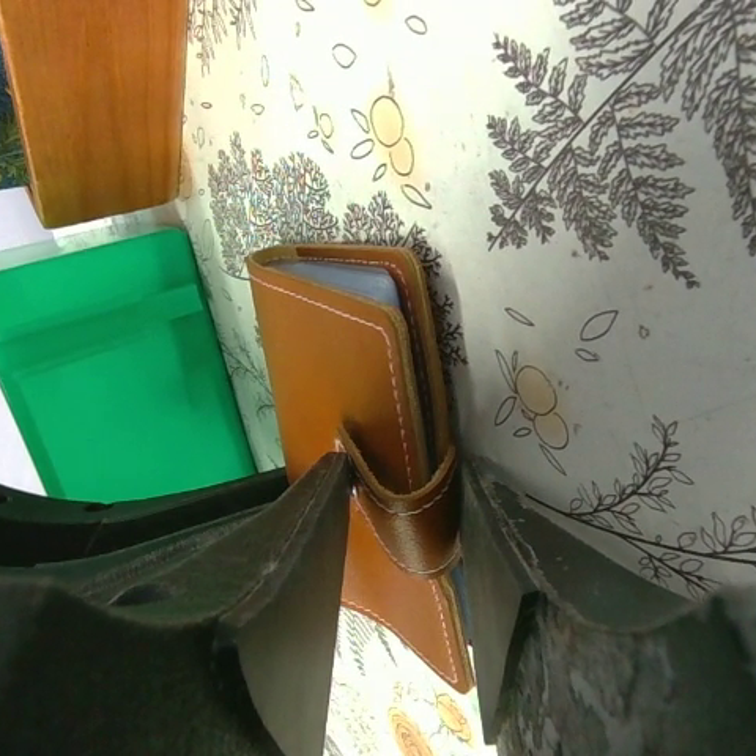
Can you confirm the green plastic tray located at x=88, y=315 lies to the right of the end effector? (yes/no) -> no
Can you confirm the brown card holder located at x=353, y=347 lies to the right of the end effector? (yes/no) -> no
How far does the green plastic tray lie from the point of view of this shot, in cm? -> 23.8
